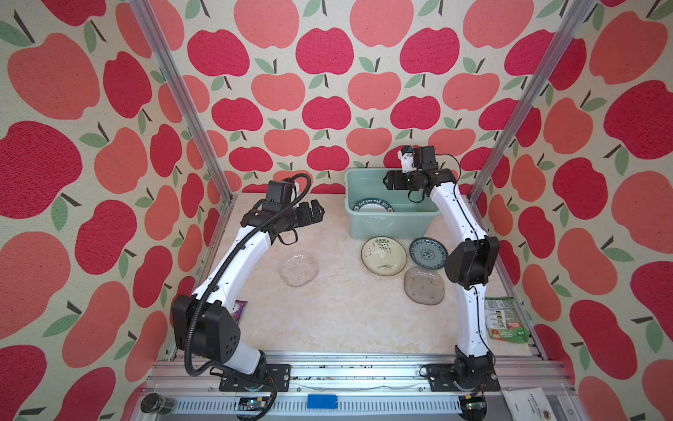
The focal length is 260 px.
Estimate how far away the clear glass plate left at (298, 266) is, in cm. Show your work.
Opposite edges: (284, 281), (312, 252)
Actual size ~ 14.9 cm
Size in the image = sqrt((312 - 284)**2 + (281 - 252)**2) = 40 px
Distance = focal length * actual size / size in the image = 260 * 14.9 / 40 = 96.8 cm
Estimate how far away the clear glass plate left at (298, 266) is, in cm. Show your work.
Opposite edges: (285, 253), (312, 280)
Actual size ~ 15.3 cm
Size in the image = sqrt((312 - 285)**2 + (280 - 253)**2) = 38 px
Distance = focal length * actual size / size in the image = 260 * 15.3 / 38 = 104.7 cm
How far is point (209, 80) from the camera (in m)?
0.876
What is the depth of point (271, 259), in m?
1.026
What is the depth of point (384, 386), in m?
0.744
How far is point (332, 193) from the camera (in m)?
1.263
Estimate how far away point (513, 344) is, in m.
0.816
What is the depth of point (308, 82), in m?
0.888
